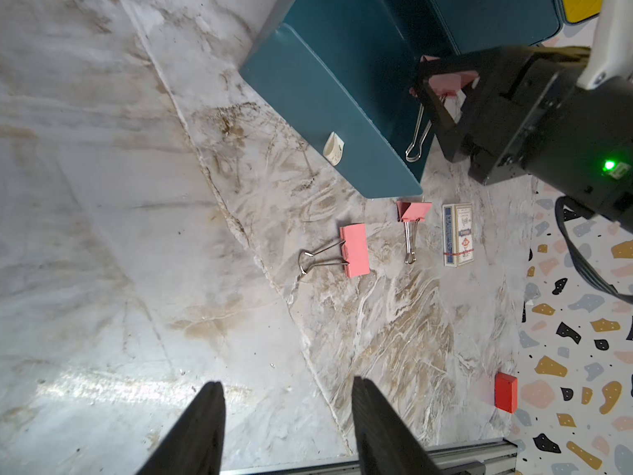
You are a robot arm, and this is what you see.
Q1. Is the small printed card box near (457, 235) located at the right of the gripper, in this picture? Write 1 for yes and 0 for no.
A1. 1

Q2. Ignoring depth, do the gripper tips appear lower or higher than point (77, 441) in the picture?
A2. higher

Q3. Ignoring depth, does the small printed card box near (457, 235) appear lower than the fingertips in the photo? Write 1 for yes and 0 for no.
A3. 0

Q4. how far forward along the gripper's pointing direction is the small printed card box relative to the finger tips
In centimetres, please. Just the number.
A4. 30

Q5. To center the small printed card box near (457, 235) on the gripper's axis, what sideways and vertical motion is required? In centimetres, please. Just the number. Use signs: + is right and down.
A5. 24, 10

